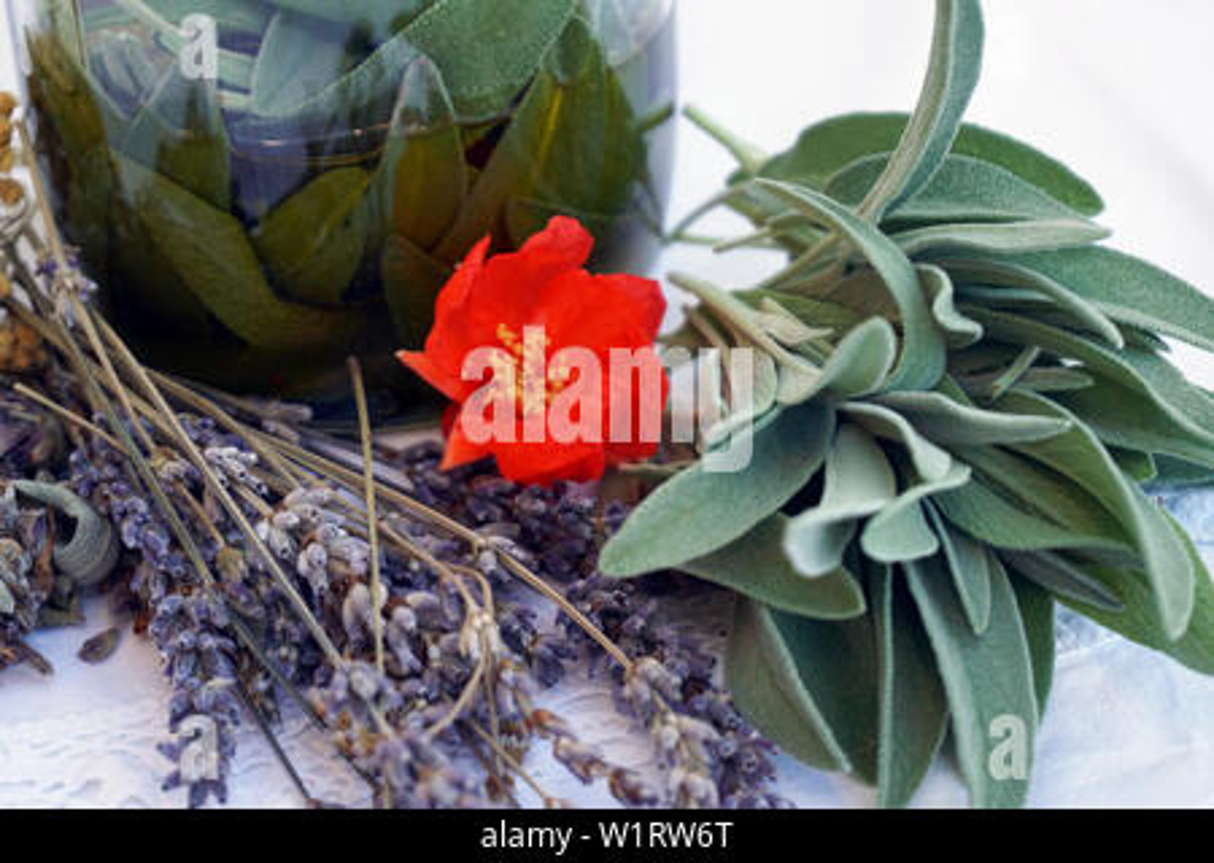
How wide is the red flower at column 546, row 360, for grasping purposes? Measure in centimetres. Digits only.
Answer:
5.1
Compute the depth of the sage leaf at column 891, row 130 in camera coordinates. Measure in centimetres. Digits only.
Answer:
51.7
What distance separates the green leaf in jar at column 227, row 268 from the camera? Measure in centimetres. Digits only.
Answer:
48.0
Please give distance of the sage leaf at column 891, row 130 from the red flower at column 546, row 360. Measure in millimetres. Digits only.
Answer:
101
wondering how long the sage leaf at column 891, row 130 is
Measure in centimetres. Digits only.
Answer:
7.2
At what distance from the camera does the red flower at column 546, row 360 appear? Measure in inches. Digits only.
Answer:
18.5
